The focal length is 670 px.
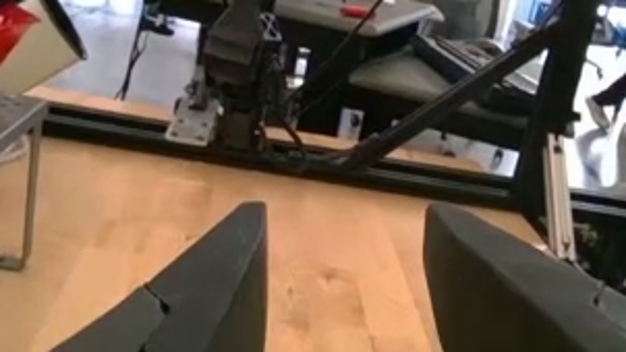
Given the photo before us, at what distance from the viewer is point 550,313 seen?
0.232ft

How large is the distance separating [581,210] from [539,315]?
84.3 cm

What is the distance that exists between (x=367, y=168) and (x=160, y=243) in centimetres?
32.3

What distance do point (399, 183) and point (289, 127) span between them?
0.498 ft

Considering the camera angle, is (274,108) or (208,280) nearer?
(208,280)

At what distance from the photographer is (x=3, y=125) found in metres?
0.417

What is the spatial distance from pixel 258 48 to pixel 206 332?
0.706m

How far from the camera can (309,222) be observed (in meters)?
0.703

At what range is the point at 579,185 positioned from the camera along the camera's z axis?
903 mm

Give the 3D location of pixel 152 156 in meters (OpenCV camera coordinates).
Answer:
(-0.190, -0.024, 0.787)

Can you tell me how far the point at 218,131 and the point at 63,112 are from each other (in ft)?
0.638

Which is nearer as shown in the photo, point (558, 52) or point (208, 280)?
point (208, 280)

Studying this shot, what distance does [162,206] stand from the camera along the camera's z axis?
0.671m

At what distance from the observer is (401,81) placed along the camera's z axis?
1110 millimetres

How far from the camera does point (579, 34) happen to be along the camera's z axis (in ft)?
2.531

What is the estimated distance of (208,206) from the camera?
27.23 inches

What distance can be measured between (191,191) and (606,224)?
1.696 feet

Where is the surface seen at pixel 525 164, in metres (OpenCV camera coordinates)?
(0.260, -0.016, 0.840)

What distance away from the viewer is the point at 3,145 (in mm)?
407

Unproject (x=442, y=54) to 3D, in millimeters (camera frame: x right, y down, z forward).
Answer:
(232, -221, 1208)
